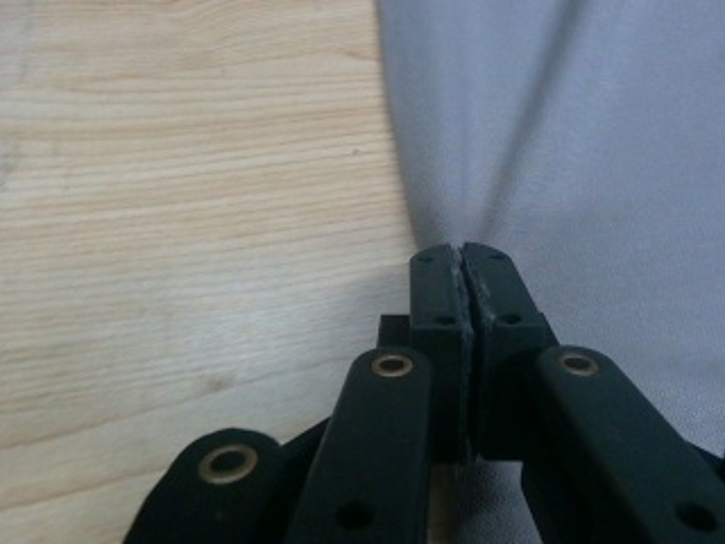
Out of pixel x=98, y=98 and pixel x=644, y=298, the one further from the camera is pixel x=98, y=98.
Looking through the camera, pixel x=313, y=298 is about 0.118 metres away.
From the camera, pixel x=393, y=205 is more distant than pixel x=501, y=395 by 0.051 metres.
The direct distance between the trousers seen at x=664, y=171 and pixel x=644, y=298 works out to 0.041 metres.
